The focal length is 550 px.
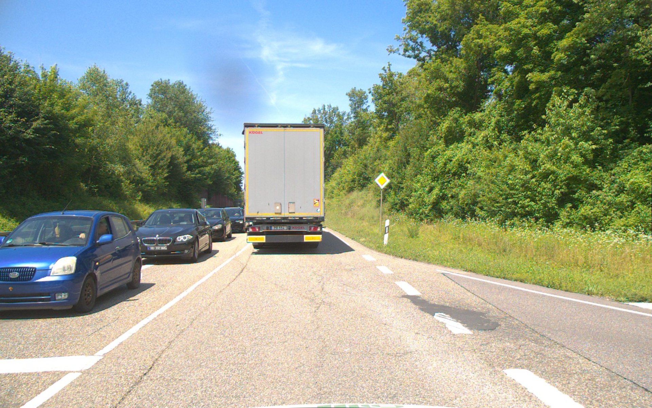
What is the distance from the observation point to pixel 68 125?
30.1 m

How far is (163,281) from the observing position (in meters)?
11.7

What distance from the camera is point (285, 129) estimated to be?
17.0 meters

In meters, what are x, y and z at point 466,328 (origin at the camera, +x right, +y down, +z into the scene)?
(1.80, 1.62, 7.30)

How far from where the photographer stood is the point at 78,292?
7908 mm

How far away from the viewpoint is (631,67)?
21.8m

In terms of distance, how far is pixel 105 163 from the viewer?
41605 mm

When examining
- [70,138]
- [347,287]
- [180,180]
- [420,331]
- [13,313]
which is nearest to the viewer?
[420,331]

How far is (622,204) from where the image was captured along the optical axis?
19.1 metres

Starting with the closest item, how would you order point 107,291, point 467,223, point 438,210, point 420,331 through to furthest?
1. point 420,331
2. point 107,291
3. point 467,223
4. point 438,210

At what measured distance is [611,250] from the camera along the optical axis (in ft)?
49.4

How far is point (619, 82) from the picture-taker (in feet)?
69.0

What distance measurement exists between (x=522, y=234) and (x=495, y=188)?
5.74 meters

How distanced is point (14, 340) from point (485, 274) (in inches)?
382

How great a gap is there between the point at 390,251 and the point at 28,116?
2164 centimetres

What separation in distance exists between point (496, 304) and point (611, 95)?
603 inches

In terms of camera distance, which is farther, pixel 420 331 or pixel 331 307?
pixel 331 307

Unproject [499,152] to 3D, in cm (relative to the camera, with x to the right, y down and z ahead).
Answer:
(789, -215, 2571)

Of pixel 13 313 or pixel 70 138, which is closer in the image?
pixel 13 313

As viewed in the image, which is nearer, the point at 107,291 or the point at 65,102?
the point at 107,291

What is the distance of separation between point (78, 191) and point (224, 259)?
25361mm

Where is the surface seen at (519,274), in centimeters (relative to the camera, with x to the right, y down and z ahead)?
(427, 160, 1243)

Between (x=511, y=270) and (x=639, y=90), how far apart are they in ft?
46.9
